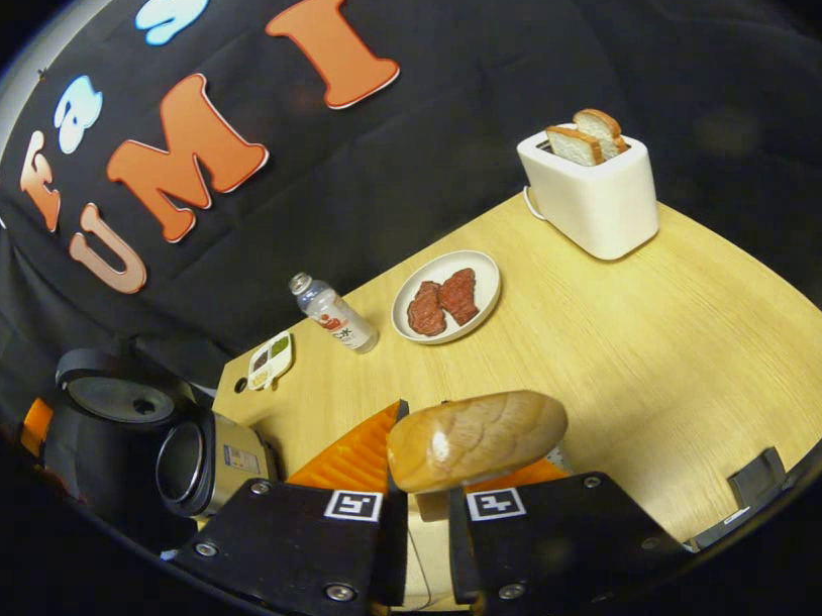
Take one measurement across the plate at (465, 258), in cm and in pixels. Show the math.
Physical size ≈ 20.7 cm
Edges: (394, 328), (498, 270)
Size in the image = sqrt((498 - 394)^2 + (328 - 270)^2) = 119 px
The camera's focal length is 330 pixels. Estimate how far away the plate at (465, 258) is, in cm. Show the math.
Distance = focal length * physical size / size in the image = 330 * 20.7 / 119 = 57.4 cm
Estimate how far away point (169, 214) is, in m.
0.582
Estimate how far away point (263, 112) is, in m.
0.532
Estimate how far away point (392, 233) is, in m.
0.749
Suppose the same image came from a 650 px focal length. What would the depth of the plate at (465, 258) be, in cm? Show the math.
Distance = focal length * physical size / size in the image = 650 * 20.7 / 119 = 113.1 cm
